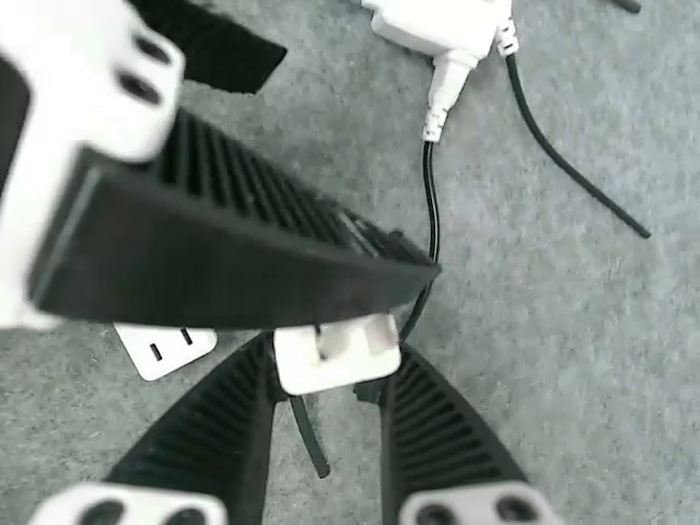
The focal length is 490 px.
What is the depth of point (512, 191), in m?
0.250
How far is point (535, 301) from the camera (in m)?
0.256
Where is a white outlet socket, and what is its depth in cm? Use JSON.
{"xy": [163, 350], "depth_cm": 18.4}
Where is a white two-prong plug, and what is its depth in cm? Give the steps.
Location: (328, 352)
Endpoints: (276, 364), (398, 345)
Size in pixels = sqrt((398 - 276)^2 + (364 - 345)^2) = 123 px
Actual size ≈ 2.7 cm
Depth = focal length * actual size / size in pixels = 490 * 2.7 / 123 = 10.8 cm
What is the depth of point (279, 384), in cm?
10.7
